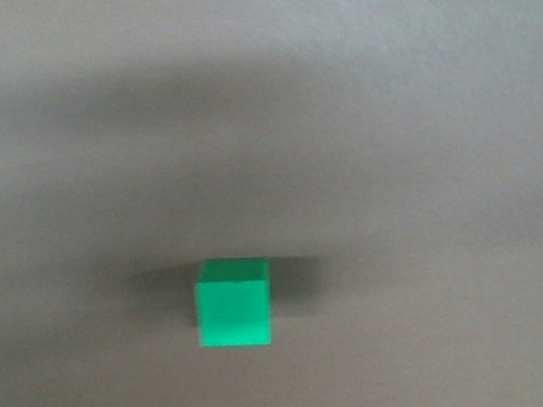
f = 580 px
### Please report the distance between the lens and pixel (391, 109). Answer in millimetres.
295 millimetres

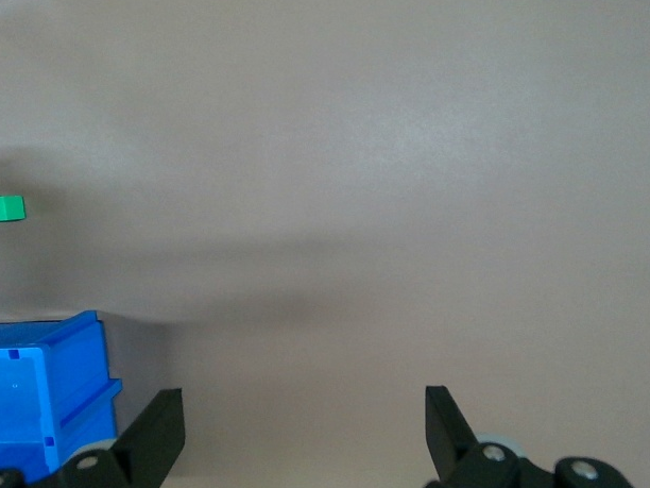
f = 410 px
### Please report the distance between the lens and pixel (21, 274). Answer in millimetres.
651 millimetres

